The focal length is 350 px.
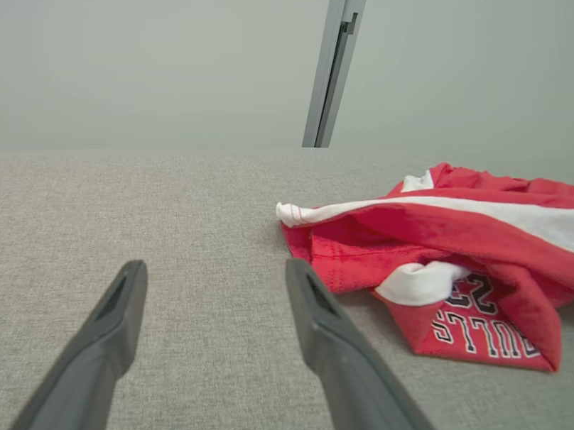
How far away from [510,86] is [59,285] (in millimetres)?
931

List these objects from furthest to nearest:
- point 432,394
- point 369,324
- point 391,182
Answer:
point 391,182, point 369,324, point 432,394

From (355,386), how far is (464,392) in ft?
0.51

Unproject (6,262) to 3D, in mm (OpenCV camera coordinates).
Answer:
(-186, 30, 201)

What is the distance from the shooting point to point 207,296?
0.675 ft

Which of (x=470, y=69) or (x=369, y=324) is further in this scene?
(x=470, y=69)

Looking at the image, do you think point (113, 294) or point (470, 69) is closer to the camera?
point (113, 294)

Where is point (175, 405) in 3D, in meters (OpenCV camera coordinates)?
(-0.052, 0.090, 0.150)

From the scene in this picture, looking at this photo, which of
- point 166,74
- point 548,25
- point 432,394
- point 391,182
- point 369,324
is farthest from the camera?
point 548,25

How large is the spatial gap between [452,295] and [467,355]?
3.9 centimetres

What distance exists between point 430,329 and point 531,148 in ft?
2.94

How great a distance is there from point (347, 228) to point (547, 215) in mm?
113

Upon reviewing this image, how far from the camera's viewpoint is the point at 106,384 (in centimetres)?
6.3

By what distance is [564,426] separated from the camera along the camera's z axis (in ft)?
0.60

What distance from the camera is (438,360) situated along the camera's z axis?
0.655 feet

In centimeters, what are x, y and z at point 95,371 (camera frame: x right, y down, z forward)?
(-3.7, 3.1, 6.1)

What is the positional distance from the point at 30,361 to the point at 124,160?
259 millimetres

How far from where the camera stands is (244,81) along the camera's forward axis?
2.203 feet

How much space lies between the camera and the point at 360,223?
0.752ft

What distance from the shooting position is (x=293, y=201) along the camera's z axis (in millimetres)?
316

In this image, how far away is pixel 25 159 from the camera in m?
0.34

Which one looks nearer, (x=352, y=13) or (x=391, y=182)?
(x=391, y=182)

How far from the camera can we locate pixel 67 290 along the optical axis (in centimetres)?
19.0
